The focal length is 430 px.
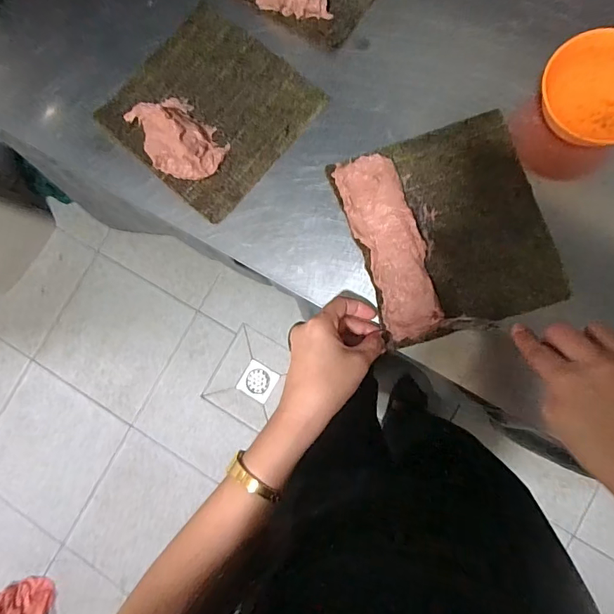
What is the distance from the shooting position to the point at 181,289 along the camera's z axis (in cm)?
133.1

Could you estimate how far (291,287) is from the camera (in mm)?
441

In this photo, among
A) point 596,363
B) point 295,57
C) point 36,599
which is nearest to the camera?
point 596,363

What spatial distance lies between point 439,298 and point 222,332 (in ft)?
3.202

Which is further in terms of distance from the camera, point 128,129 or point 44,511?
point 44,511

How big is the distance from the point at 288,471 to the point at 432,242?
254mm

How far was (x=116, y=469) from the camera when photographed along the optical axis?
1.321m

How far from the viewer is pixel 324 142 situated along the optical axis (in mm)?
447

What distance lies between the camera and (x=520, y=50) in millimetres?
428

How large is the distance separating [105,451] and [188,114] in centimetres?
117.7

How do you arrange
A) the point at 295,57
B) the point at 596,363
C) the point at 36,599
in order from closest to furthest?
the point at 596,363 → the point at 295,57 → the point at 36,599

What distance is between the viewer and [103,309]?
1.353 m

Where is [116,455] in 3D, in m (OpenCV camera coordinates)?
(-0.569, 0.443, 1.320)

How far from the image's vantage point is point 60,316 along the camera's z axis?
1380 millimetres

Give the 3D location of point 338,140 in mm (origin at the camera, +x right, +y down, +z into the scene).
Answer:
(33, -176, 444)

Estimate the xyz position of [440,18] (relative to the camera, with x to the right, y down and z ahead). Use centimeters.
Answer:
(14.3, -30.8, 44.0)

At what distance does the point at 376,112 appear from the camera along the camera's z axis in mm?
441

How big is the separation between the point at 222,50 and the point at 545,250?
1.340 ft

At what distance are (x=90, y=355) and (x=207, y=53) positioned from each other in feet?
3.691

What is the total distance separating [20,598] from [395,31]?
1.690 meters

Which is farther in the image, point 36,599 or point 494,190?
point 36,599

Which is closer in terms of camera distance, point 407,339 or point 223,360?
point 407,339

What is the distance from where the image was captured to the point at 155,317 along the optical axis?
1.338 m
